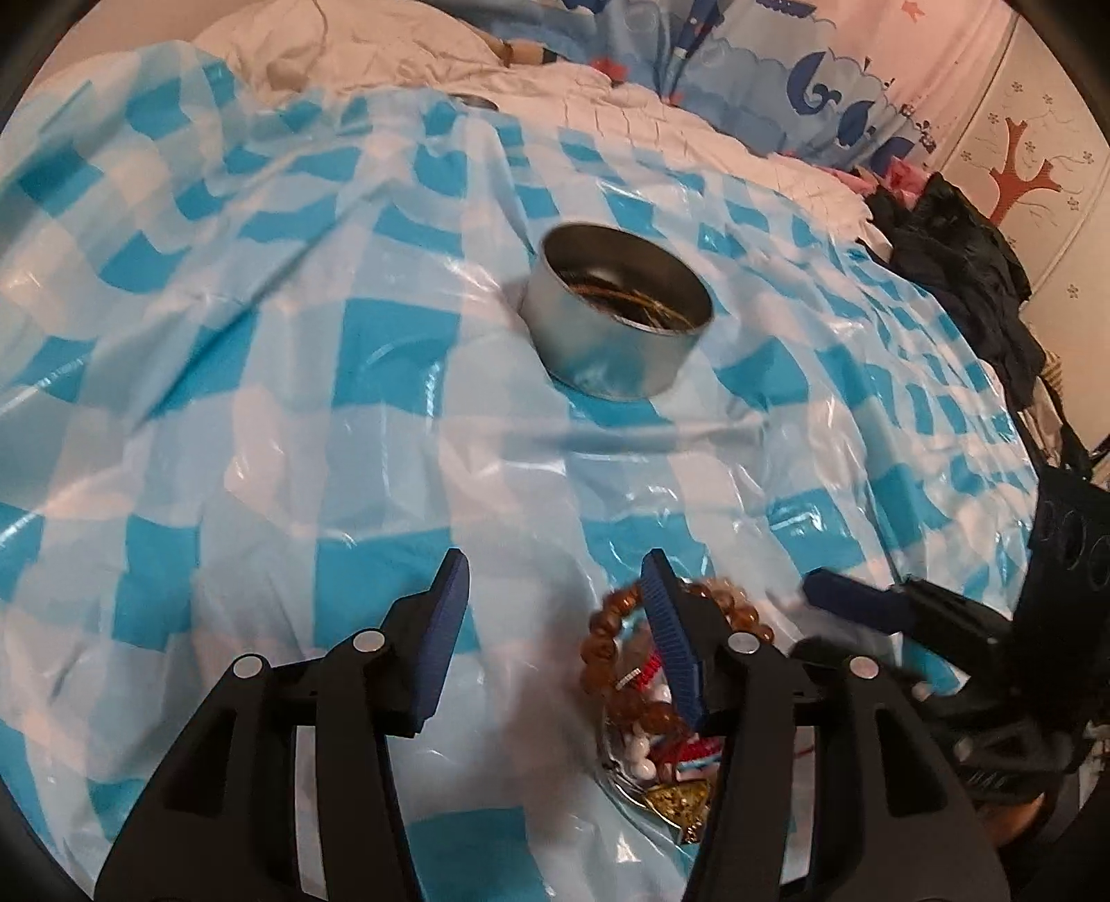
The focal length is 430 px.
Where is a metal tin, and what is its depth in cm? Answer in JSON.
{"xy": [615, 324], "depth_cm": 17.9}
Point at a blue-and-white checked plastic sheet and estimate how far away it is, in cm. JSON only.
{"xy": [275, 383], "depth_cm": 15.8}
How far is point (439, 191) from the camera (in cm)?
27.5
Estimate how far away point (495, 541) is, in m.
0.160
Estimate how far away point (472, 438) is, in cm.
18.1
